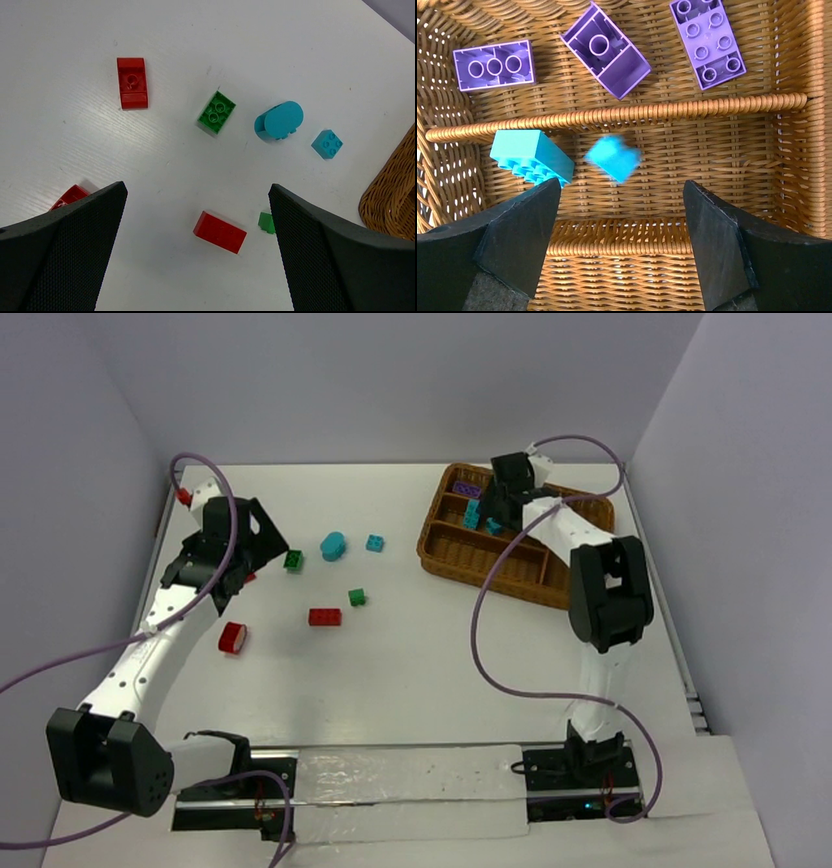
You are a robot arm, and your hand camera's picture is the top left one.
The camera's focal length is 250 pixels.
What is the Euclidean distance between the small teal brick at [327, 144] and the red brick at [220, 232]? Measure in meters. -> My estimate is 0.201 meters.
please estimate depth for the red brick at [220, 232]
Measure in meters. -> Its depth is about 0.326 meters.
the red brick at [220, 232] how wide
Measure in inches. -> Roughly 1.3 inches.
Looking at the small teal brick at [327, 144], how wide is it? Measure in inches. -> Maybe 1.4 inches.
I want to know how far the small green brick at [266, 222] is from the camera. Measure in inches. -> That's 13.5 inches.
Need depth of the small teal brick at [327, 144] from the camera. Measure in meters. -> Maybe 0.369 meters.
